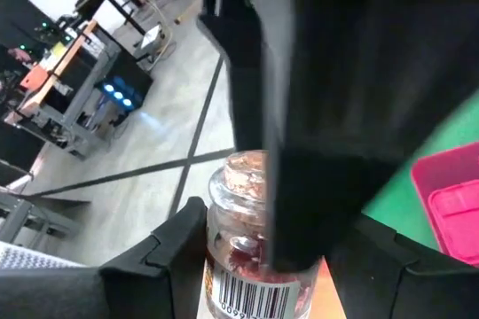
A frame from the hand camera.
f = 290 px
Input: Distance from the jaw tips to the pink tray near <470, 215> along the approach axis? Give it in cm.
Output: Approx. 10.9 centimetres.
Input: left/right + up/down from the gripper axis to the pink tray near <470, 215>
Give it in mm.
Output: It's 182 millimetres right and 65 millimetres down.
